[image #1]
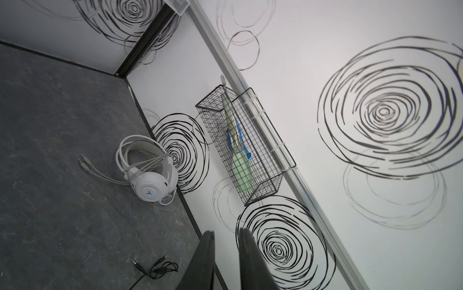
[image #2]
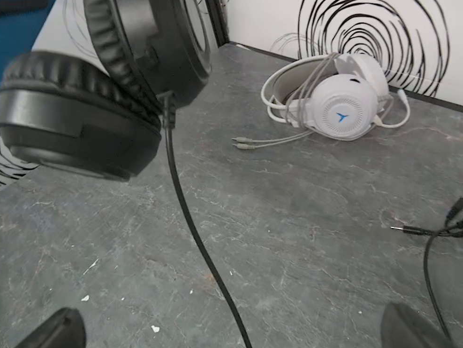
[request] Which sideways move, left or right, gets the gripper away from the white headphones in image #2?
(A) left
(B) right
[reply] A
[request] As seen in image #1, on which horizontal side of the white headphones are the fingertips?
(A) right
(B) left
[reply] A
